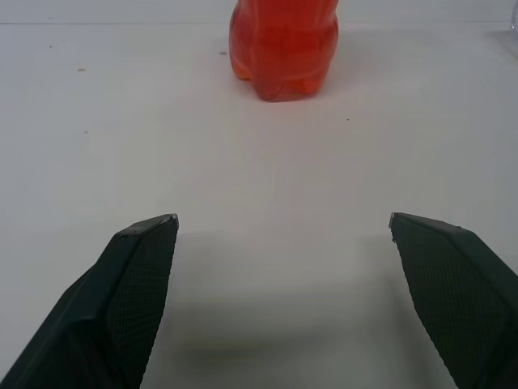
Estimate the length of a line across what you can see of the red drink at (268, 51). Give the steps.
True span: about 6.1 cm
Edges: (229, 51), (335, 51)
Apparent span = 335 - 229 = 106 px
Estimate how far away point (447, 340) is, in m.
0.073
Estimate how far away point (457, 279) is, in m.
0.070
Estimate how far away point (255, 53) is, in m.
0.169
